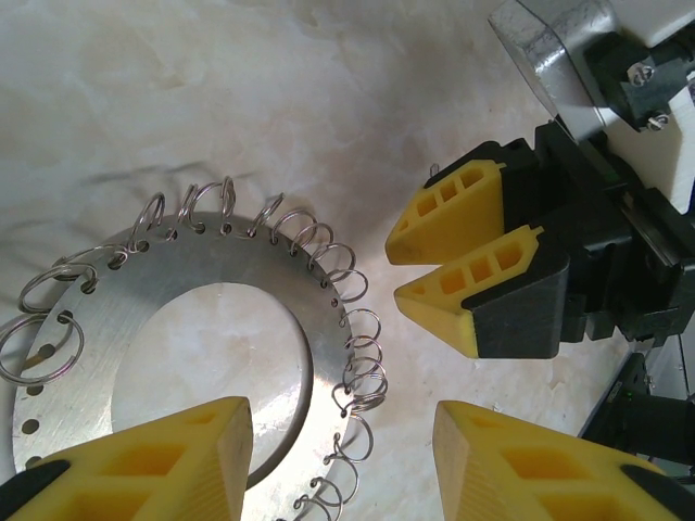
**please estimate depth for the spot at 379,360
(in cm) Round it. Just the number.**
23

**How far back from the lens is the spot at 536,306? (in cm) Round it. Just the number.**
15

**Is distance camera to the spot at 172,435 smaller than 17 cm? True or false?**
True

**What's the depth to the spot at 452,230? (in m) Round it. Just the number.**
0.20

